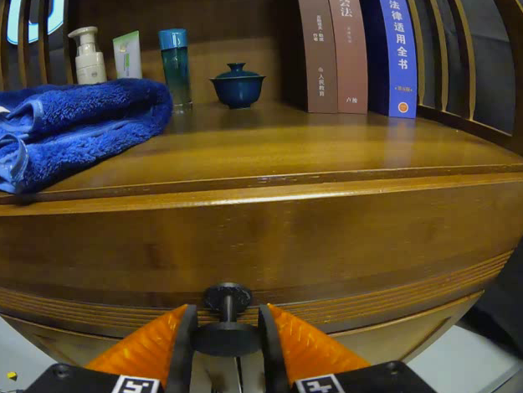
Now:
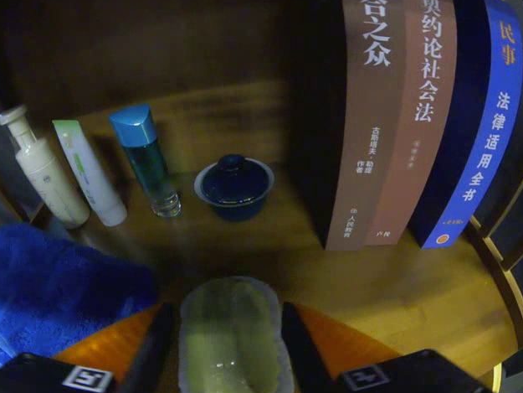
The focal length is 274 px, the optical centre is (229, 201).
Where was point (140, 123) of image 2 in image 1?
[177, 34]
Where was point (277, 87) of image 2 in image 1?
[269, 42]
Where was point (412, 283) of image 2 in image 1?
[385, 122]
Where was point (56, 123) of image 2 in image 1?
[116, 40]
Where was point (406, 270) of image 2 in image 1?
[377, 119]
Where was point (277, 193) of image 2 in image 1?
[272, 103]
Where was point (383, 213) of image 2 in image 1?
[344, 78]
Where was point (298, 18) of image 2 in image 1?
[281, 1]
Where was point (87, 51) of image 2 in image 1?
[143, 13]
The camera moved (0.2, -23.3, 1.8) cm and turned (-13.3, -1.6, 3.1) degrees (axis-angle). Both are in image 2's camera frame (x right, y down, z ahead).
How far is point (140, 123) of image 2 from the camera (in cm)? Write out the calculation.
Match in image 1: (177, 34)
Lens distortion: too large to triangulate
Depth ≈ 21.0 cm
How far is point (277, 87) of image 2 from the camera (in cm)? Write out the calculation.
Match in image 1: (269, 42)
Lens distortion: too large to triangulate
Depth ≈ 27.3 cm
